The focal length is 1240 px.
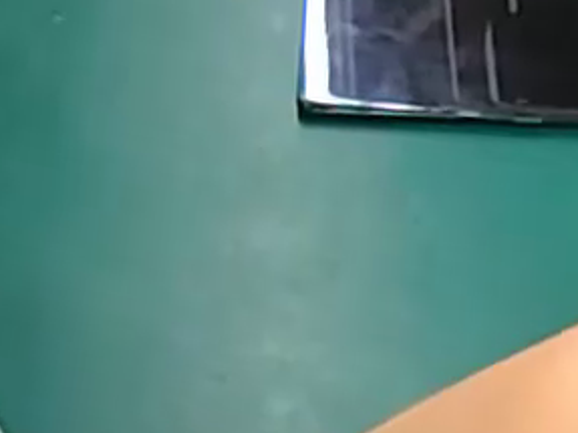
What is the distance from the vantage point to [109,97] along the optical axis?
0.515 meters

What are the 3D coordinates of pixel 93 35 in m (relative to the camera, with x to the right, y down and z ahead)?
(-0.082, -0.077, 0.533)

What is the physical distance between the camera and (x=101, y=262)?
1.562 feet

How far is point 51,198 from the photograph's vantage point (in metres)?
0.479

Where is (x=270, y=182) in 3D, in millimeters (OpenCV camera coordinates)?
(-7, -14, 496)

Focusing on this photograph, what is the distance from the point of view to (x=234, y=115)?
0.511 meters

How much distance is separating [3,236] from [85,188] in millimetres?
36

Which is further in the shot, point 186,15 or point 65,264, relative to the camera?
point 186,15

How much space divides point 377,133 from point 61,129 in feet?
0.415

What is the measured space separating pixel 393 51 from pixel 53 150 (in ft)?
0.470

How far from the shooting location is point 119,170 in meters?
0.492

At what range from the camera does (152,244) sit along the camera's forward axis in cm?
47.9

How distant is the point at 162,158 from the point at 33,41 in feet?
0.273

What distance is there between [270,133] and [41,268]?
0.106 metres

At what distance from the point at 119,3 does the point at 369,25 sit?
0.359 ft

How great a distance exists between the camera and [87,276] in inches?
18.70

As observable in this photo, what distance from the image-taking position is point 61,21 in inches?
21.02

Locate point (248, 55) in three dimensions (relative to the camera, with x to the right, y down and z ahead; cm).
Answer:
(-1.7, -6.8, 52.9)

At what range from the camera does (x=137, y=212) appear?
1.585ft

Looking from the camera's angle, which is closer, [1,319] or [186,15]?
[1,319]
